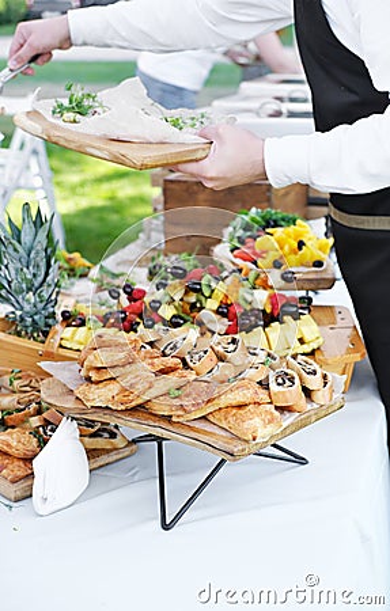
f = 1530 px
<question>Is the folded napkin at x=60, y=470's width under 0.06 m? Write 1 for yes and 0 for no.</question>
<answer>0</answer>
<question>How far is the wooden crate at x=226, y=201 from the folded napkin at x=60, y=470 (meters)? Roughly is fine. Just the number.</question>
<answer>1.4</answer>
<question>Need the farther of the black metal stand and the wooden crate at x=226, y=201 from the camera.</question>
<answer>wooden crate</answer>
